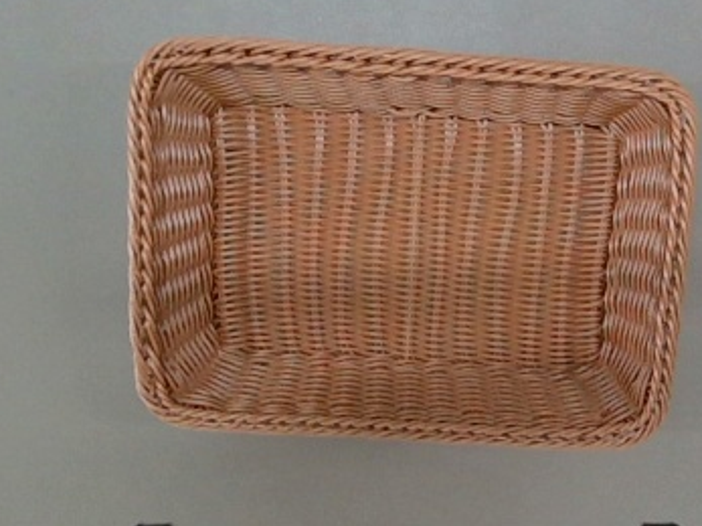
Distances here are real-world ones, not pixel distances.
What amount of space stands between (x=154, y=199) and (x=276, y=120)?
96 mm

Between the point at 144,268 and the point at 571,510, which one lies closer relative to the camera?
the point at 144,268

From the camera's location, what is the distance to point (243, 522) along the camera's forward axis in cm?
58.9

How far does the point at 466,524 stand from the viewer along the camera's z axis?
1.875 ft

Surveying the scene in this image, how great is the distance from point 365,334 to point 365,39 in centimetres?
20.2

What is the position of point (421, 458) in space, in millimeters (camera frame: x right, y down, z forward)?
(52, 140, 566)

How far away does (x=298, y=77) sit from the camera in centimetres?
48.6

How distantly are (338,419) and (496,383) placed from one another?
0.112 metres

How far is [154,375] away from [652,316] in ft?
1.043

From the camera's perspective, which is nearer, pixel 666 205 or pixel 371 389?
pixel 666 205

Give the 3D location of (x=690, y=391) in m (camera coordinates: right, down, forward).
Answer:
(0.244, 0.093, 0.539)

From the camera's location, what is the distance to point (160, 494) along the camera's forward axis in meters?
0.591

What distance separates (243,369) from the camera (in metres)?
0.557

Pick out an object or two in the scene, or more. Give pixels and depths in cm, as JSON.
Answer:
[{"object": "basket", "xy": [415, 239], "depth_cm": 54.0}]

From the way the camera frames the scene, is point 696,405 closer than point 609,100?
No

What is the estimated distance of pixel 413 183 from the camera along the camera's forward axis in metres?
0.532

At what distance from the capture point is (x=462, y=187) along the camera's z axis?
1.737 feet

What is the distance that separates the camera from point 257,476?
0.581 m
